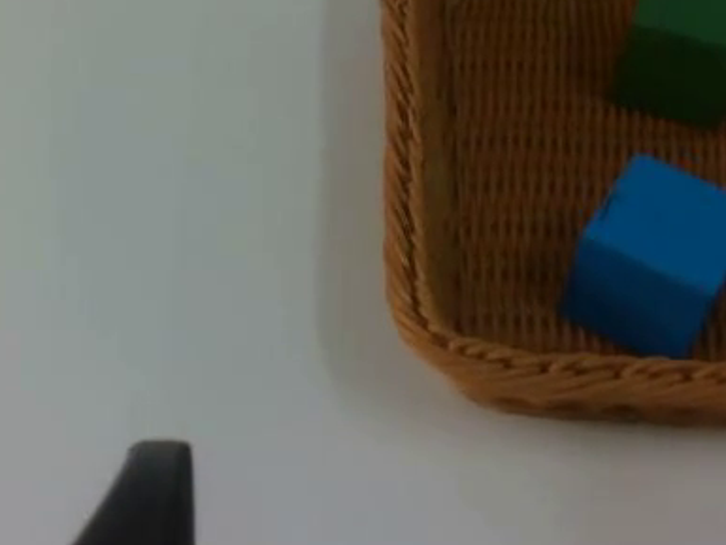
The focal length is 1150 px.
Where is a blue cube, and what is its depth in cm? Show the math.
Pixel: (659, 249)
Edge pixels: (614, 340), (695, 178)
Size in pixels = √((695 - 614)² + (340 - 178)²) = 181 px
True size ≈ 6.8 cm
Depth = focal length × true size / size in pixels = 1150 × 6.8 / 181 = 43.2 cm
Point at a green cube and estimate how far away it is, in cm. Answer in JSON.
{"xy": [689, 48], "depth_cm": 48.9}
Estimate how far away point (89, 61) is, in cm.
56.7
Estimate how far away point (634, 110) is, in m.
0.525
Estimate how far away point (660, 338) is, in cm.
43.0
